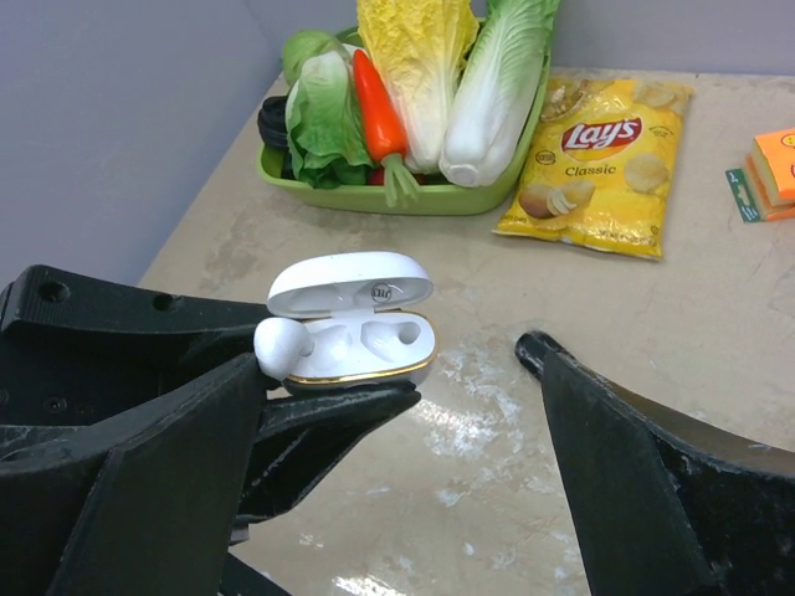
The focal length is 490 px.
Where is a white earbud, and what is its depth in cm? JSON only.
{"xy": [282, 340], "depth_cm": 14.5}
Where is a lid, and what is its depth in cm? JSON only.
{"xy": [321, 286], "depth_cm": 14.8}
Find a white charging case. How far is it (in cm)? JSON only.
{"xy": [345, 297], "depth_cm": 15.7}
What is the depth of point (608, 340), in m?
0.470
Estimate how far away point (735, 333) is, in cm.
43.7
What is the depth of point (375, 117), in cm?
51.5
